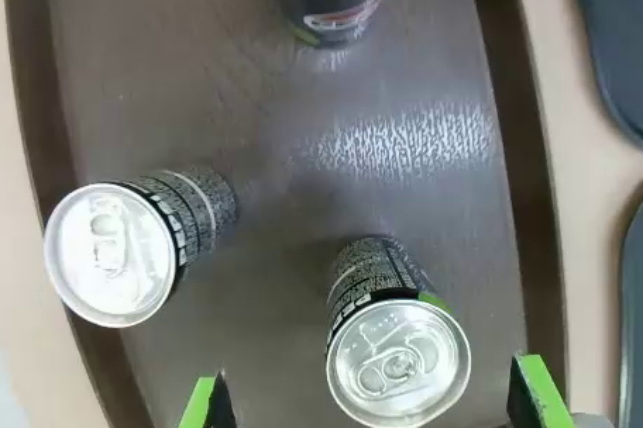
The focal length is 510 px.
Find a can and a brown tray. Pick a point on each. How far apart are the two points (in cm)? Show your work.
Can: at (396, 345), depth ≈ 17.6 cm
Brown tray: at (158, 59), depth ≈ 26.7 cm
Gap across the image ≈ 18.4 cm
Depth gap = 26.7 - 17.6 = 9.1 cm
Total distance = √(gap across the image² + depth gap²) = √(18.4² + 9.1²) = 20.5 cm
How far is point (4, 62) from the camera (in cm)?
26.3
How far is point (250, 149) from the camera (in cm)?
27.8
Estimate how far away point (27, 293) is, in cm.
29.3
